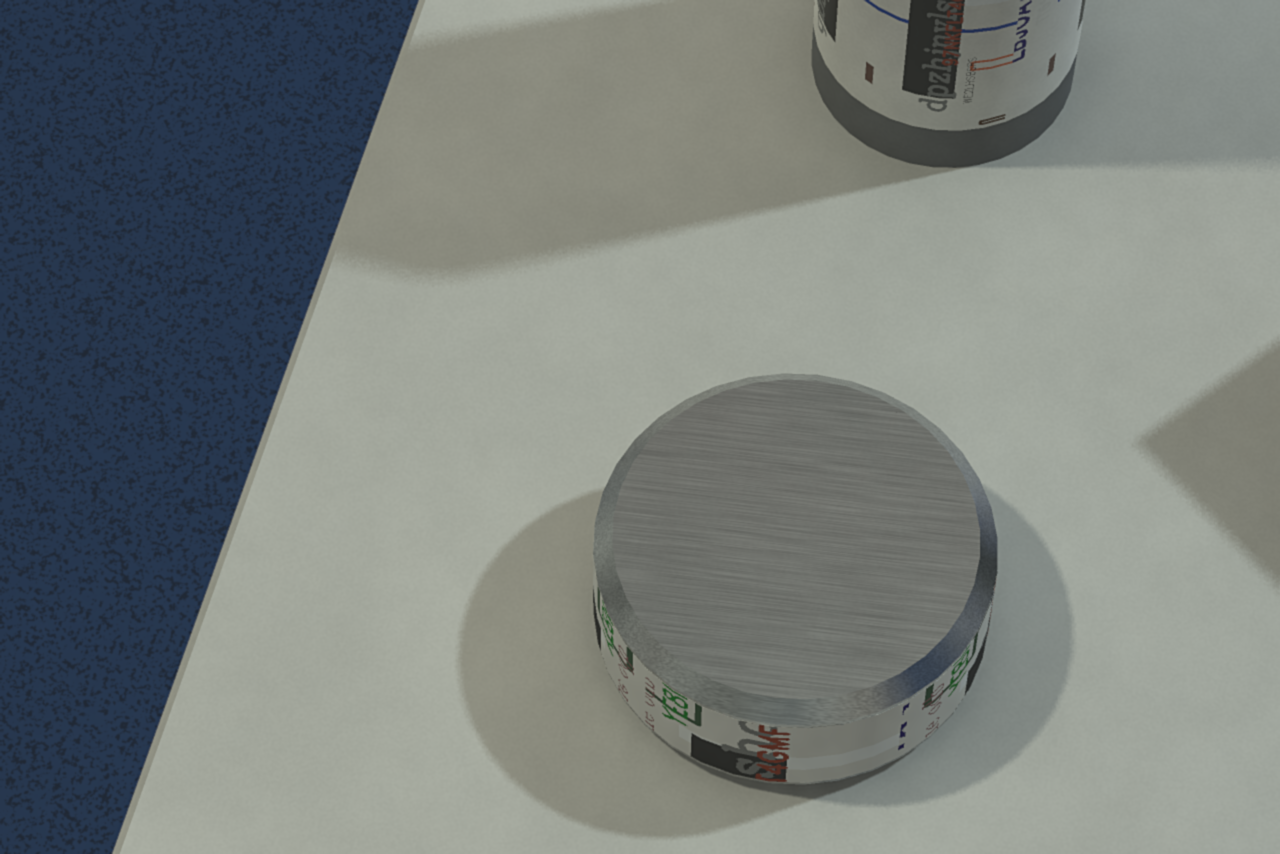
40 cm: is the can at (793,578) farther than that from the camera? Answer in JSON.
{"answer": true}
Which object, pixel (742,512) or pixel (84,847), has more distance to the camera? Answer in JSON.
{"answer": "pixel (84,847)"}
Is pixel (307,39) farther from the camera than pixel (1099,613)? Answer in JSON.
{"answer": true}
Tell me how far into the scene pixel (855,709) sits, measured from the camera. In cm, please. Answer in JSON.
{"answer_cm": 87.4}
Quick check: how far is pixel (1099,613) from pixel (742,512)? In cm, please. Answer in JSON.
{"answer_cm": 8.6}
